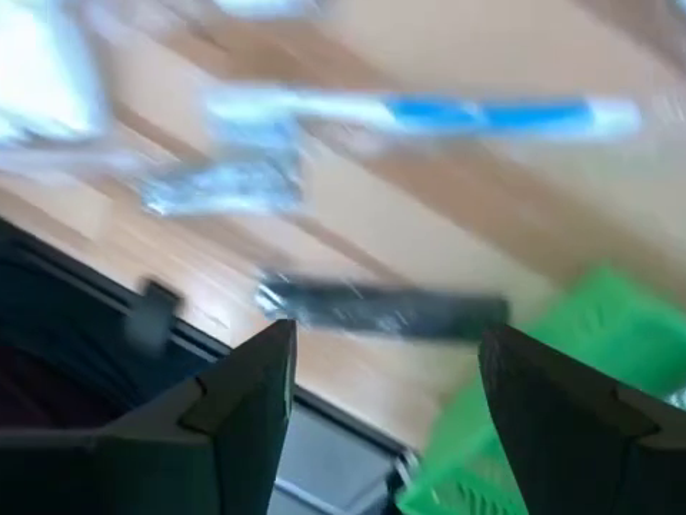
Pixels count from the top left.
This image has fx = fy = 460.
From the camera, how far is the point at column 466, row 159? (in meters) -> 0.187 meters.
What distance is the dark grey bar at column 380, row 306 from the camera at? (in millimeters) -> 234 millimeters.
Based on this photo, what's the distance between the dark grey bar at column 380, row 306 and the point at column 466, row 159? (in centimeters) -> 8.5 centimeters.
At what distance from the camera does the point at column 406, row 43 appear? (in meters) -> 0.171 meters.
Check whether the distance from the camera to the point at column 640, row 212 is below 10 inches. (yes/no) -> Yes.
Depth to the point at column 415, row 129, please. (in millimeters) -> 177 millimeters.
